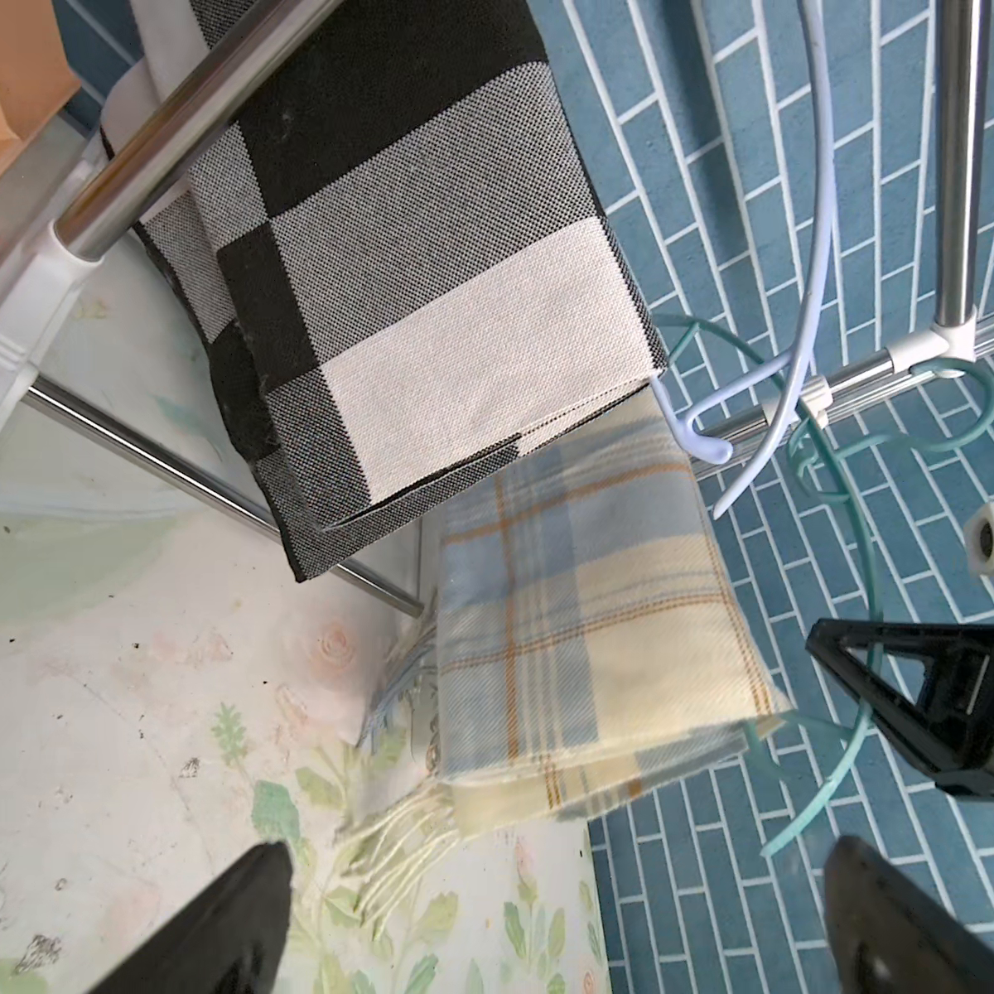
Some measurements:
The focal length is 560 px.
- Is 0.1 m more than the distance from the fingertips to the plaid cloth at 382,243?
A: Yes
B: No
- B
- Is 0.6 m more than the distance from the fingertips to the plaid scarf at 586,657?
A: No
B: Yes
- B
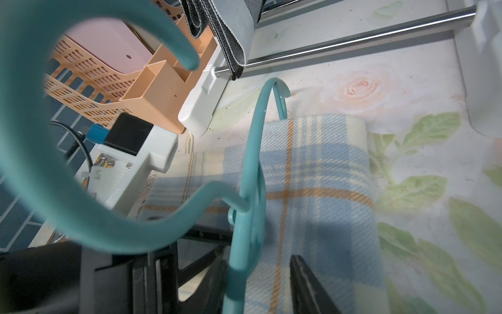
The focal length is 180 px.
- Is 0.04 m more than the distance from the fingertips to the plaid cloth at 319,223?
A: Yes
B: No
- B
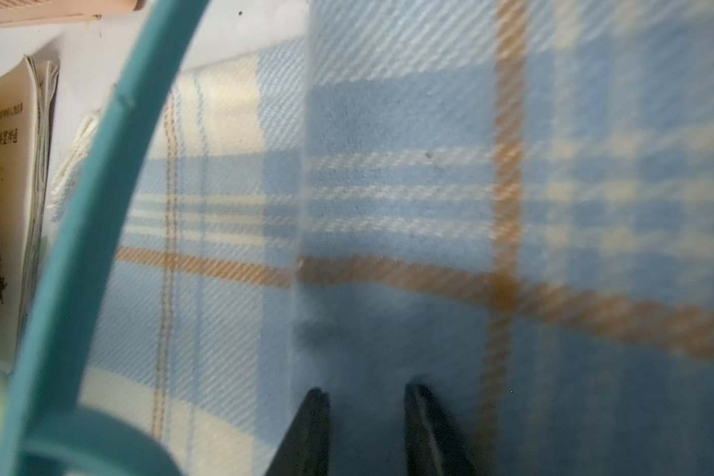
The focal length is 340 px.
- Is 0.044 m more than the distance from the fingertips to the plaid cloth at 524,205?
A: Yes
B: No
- B
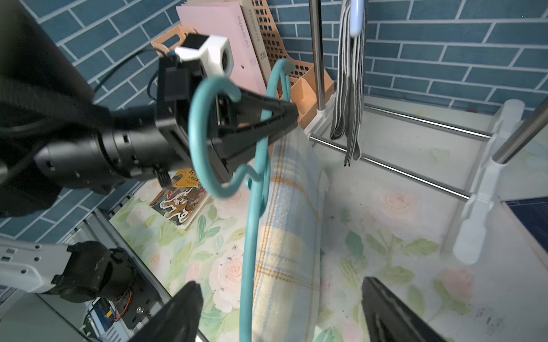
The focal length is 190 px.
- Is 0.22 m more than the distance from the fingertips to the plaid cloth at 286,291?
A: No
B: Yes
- B
